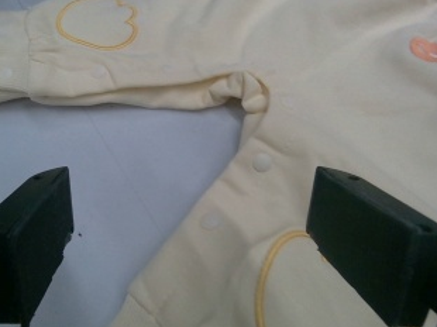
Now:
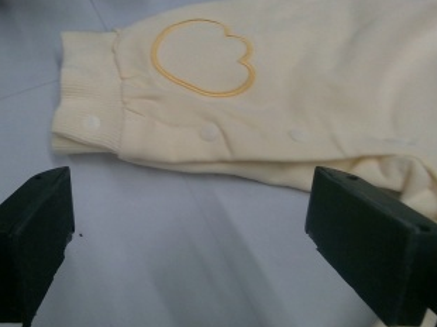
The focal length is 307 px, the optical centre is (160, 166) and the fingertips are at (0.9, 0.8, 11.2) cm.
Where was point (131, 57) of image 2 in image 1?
[38, 24]
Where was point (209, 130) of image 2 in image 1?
[98, 70]
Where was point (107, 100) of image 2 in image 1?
[17, 56]
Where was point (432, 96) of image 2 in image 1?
[270, 33]
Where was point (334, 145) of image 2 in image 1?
[195, 72]
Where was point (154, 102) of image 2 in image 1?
[55, 54]
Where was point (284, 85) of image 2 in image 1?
[160, 36]
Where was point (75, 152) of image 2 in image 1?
out of view
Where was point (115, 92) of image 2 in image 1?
[23, 49]
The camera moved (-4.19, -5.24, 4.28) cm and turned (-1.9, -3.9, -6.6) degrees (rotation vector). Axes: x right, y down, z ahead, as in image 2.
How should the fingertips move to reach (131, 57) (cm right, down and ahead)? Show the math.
Same point in image 1: (38, 24)
Lens distortion: small
Without the rotation = (38, 24) rotated by (1.9, 3.9, 6.6) degrees = (77, 3)
Shift in x = 77 - 131 = -54 px
Pixels from centre = 77 - 160 = -83 px
Depth = (focal length · move right - pixels from centre · move ahead) / shift = (307 · (-4.19) - (-83) · 4.28) / (-54) = (-1286.33 - (-355.24)) / (-54) = -931.09 / (-54) = 17.2 cm
Right of the camera = (x - centre x) · depth / focal length = (131 - 160) · 17.2 / 307 = -1.6 cm
Down from the camera = (y - centre y) · depth / focal length = (57 - 166) · 17.2 / 307 = -6.1 cm
From the fingertips = (right, down, depth) - fingertips = (-1.6, -6.1, 17.2) - (0.9, 0.8, 11.2) = (-2.5, -6.9, 6.0) cm
Would the fingertips close on that exact spot? no
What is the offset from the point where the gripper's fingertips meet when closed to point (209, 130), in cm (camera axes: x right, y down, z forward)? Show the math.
Same point in image 1: (98, 70)
Lens distortion: small
Without the rotation = (98, 70) rotated by (1.9, 3.9, 6.6) degrees = (131, 54)
Shift in x = 131 - 209 = -78 px
Pixels from centre = 131 - 160 = -29 px
Depth = (focal length · move right - pixels from centre · move ahead) / shift = (307 · (-4.19) - (-29) · 4.28) / (-78) = (-1286.33 - (-124.12)) / (-78) = -1162.21 / (-78) = 14.9 cm
Right of the camera = (x - centre x) · depth / focal length = (209 - 160) · 14.9 / 307 = 2.4 cm
Down from the camera = (y - centre y) · depth / focal length = (130 - 166) · 14.9 / 307 = -1.7 cm
From the fingertips = (right, down, depth) - fingertips = (2.4, -1.7, 14.9) - (0.9, 0.8, 11.2) = (1.5, -2.5, 3.7) cm
Would the fingertips close on that exact spot? no
